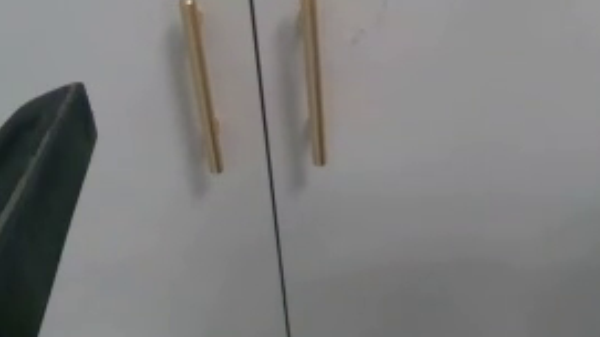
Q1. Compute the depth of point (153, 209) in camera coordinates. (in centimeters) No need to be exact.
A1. 58 centimeters

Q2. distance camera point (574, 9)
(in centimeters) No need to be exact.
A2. 49 centimeters

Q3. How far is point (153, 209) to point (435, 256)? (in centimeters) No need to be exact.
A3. 25 centimeters

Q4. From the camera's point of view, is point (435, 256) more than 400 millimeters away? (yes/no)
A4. yes

